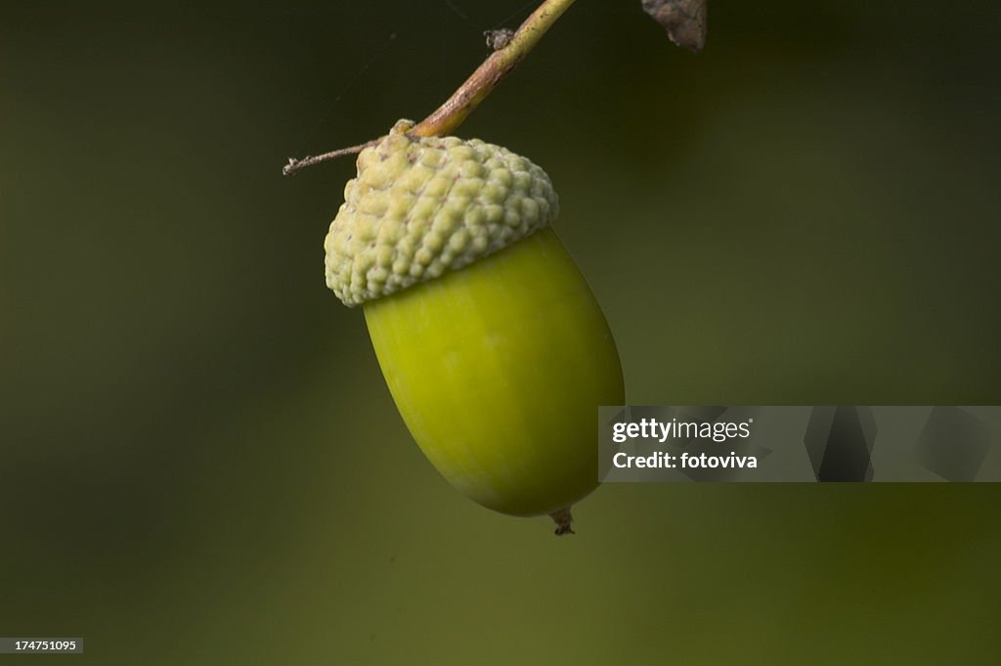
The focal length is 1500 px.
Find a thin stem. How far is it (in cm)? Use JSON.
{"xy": [324, 157], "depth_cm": 11.3}
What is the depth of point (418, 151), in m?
0.110
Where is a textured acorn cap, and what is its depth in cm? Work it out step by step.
Location: (429, 212)
Edge pixels: (327, 250), (542, 170)
Size in the image = sqrt((542 - 327)^2 + (250 - 170)^2) = 229 px
Actual size: about 1.7 cm
Distance from the camera = focal length * actual size / size in the image = 1500 * 1.7 / 229 = 11.1 cm
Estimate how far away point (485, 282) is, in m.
0.110
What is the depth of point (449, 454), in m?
0.113
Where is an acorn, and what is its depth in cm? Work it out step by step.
Location: (476, 319)
Edge pixels: (392, 129), (570, 529)
Size in the image = sqrt((570 - 392)^2 + (529 - 129)^2) = 438 px
Actual size: about 3.2 cm
Distance from the camera = focal length * actual size / size in the image = 1500 * 3.2 / 438 = 11.0 cm
